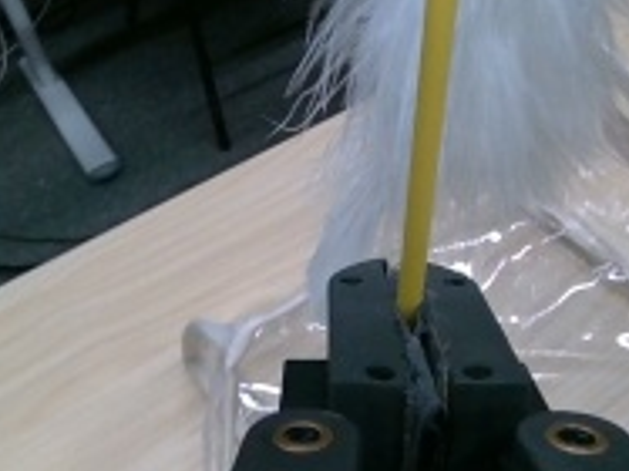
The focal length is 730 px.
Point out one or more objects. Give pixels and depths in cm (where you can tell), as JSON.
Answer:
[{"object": "counter", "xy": [42, 402], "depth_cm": 43.0}, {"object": "feather tuft", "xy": [512, 68]}, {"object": "wand", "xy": [432, 99], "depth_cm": 8.8}]

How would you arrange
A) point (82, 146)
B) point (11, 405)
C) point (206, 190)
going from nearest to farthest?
point (11, 405)
point (206, 190)
point (82, 146)

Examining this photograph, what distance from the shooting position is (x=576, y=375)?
40.2 cm

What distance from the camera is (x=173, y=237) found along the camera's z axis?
51.2 centimetres

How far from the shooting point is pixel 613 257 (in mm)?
444

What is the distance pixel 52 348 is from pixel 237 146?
3.657 ft

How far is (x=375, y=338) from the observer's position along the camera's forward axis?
0.09 metres

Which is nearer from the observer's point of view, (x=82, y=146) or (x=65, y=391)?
(x=65, y=391)

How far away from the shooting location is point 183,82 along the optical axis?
173.3 centimetres

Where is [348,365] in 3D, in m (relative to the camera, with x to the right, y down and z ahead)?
(0.004, 0.015, 0.086)

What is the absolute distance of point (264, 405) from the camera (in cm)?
40.5

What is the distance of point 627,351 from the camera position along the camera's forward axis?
0.41 m

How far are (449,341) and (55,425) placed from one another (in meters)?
0.38

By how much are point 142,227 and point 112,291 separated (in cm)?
5.9

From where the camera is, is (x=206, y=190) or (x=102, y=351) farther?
(x=206, y=190)

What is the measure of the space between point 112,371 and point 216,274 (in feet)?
0.30

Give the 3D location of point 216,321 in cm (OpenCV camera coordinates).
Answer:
(-6.1, 5.4, 45.6)

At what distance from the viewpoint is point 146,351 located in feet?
1.47
